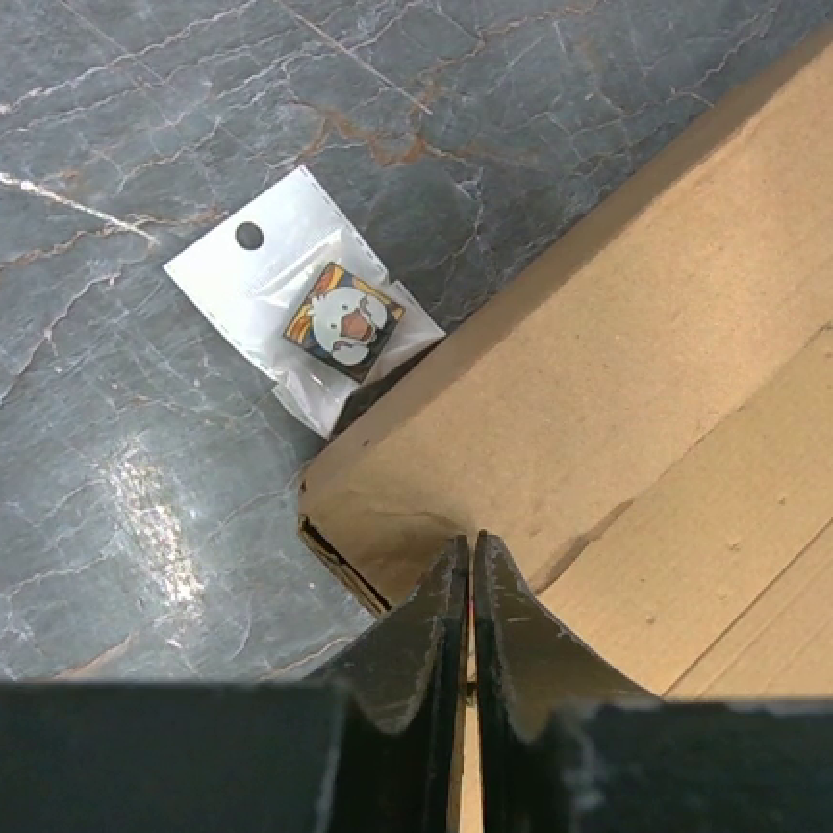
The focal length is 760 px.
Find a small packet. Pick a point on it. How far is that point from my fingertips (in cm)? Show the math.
Where the fingertips would meet: at (467, 558), depth ≈ 14.9 cm
Small packet: at (285, 276), depth ≈ 21.9 cm
Ahead = object depth − fingertip depth = 21.9 − 14.9 = 7.0 cm
Right of the fingertips ≈ -5.4 cm
Down from the fingertips ≈ -7.3 cm
Straight-line distance = √(ahead² + right² + down²) = √(7.0² + (-5.4)² + (-7.3)²) = 11.5 cm
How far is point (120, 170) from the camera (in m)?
0.21
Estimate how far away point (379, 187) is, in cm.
22.6
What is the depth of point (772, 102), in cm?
15.6
